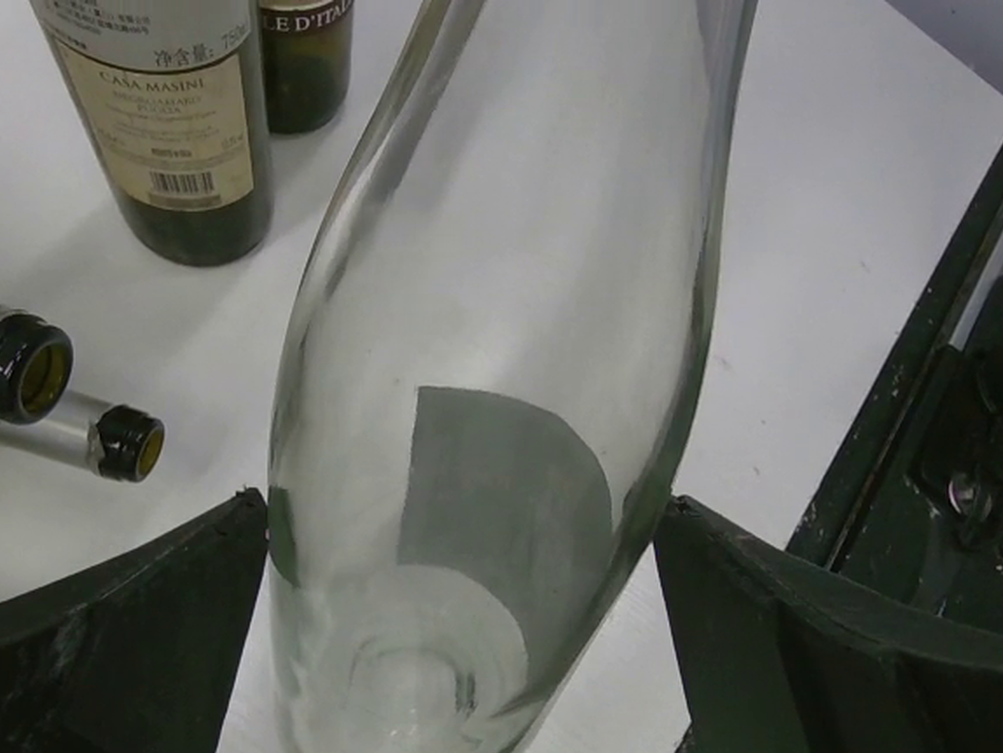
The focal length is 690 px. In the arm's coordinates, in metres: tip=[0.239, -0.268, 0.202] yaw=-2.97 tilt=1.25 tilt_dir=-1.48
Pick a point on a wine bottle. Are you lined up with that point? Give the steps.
Wine bottle: at (0, 366)
Where the gripper would land, going straight down: (388, 608)
Gap right in the picture: about -0.108 m
Gap up in the picture: about 0.036 m
Picture right, in the arm's axes = (cos(yaw), sin(yaw)) = (cos(-2.97), sin(-2.97)) = (-0.985, -0.171)
Picture up, in the arm's axes = (-sin(yaw), cos(yaw)) = (0.171, -0.985)
Move = gap right * picture right + gap up * picture up = -0.108 * (-0.985, -0.171) + 0.036 * (0.171, -0.985) = (0.113, -0.017) m
Goal = tip + move = (0.239, -0.268) + (0.113, -0.017) = (0.352, -0.285) m
Distance to move = sqrt(0.113^2 + (-0.017)^2) = 0.114 m
Lined up (within 0.02 m)? 0.114 >= 0.02, so no
